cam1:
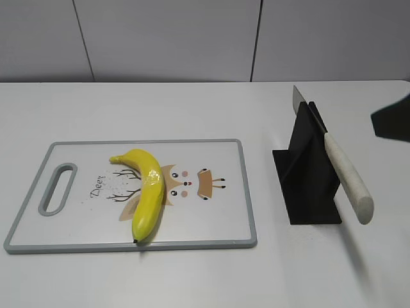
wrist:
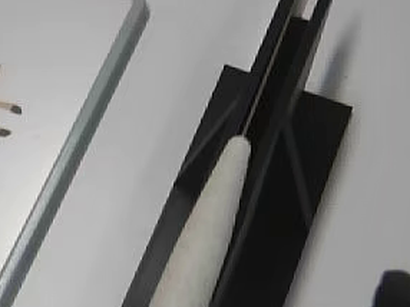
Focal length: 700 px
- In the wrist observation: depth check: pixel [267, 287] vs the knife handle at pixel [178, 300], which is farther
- Pixel [267, 287]
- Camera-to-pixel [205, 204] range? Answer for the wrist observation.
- ~244 mm
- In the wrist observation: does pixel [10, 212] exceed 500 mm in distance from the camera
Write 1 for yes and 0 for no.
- 0
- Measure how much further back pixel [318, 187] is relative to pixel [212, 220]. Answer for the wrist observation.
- ~148 mm
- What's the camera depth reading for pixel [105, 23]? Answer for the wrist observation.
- ~421 mm
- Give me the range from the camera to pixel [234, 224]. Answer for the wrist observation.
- ~261 mm
